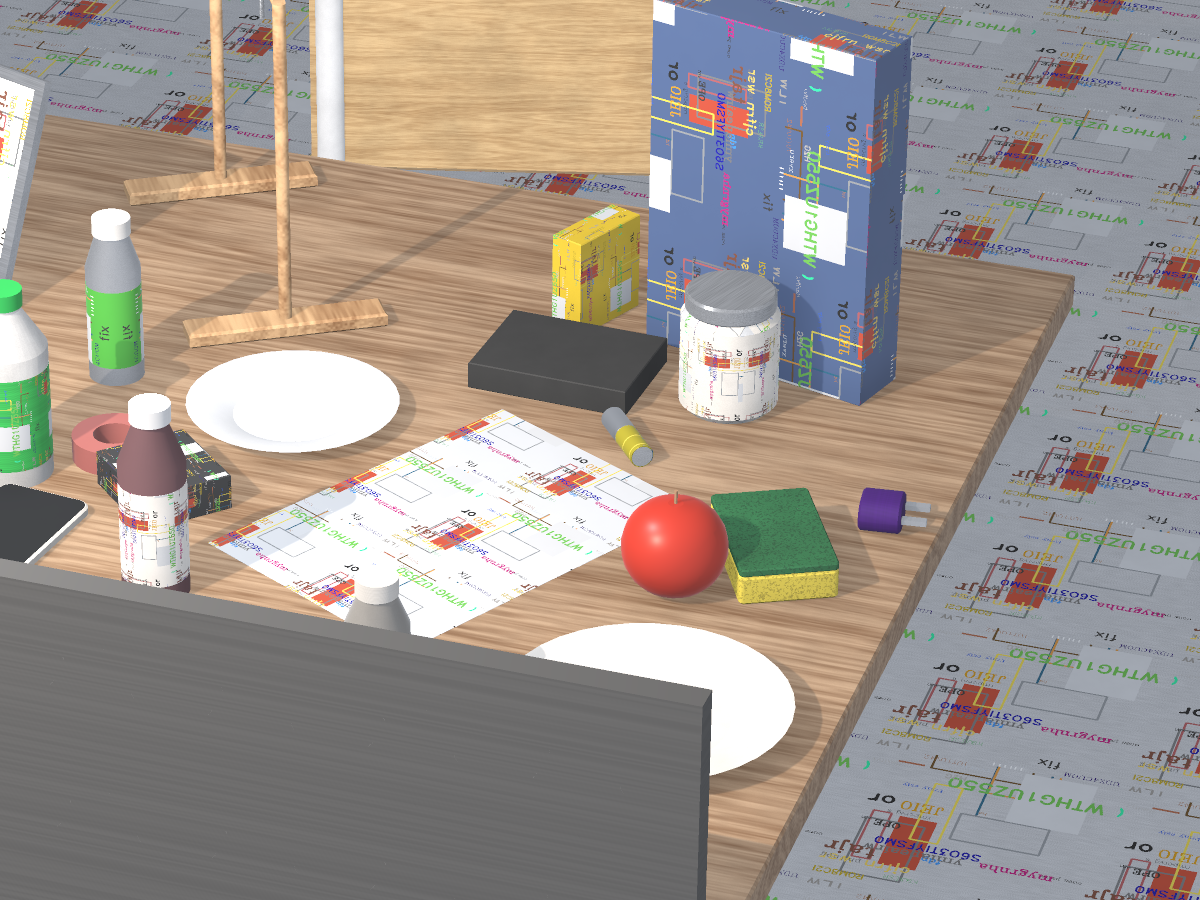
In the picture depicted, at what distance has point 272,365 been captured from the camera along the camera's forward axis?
3582 millimetres

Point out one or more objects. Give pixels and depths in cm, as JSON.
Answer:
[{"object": "jar", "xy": [729, 347], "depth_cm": 349.5}]

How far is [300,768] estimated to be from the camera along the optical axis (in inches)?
111.95

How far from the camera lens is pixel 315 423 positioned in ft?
11.539

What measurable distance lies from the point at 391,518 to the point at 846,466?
0.351 metres

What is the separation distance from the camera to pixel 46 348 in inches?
133.92

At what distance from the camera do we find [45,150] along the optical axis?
3940mm

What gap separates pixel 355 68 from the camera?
4627 mm

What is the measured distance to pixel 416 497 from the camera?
342.8 cm

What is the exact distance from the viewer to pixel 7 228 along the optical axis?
143.69 inches

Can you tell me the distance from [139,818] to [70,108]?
3.257 m

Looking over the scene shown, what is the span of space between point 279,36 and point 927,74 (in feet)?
9.049

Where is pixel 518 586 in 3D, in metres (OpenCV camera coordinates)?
(-0.059, 0.098, 3.317)

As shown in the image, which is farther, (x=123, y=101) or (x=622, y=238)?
(x=123, y=101)

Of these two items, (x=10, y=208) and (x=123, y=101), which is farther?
(x=123, y=101)

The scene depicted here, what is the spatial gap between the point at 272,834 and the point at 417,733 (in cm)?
13.6

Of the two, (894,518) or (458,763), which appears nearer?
(458,763)

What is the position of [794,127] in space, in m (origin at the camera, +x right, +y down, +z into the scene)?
(0.147, -0.244, 3.486)
